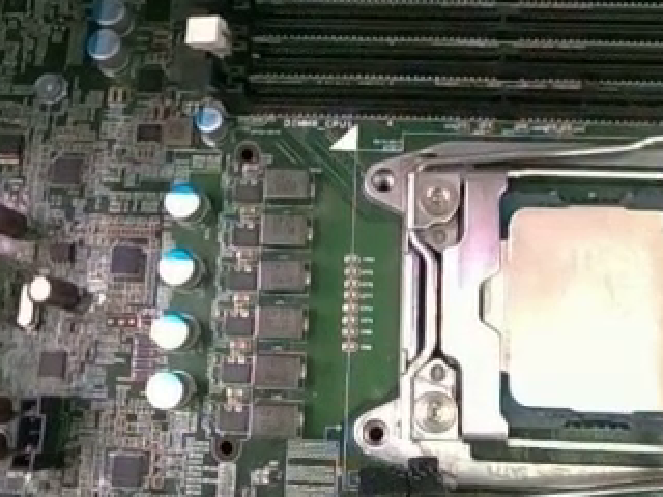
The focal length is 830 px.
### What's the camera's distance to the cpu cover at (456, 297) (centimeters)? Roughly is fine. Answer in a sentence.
The distance from the camera to the cpu cover at (456, 297) comes out to 18cm.

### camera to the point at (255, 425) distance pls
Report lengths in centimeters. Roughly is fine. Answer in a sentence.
The z-distance from the camera to the point at (255, 425) is 18cm.

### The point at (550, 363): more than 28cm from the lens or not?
no

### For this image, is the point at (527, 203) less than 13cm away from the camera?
no

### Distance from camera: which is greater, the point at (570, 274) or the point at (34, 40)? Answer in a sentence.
Given the point at (570, 274) and the point at (34, 40), the farther one from the lens is the point at (34, 40).

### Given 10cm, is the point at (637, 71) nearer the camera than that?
no

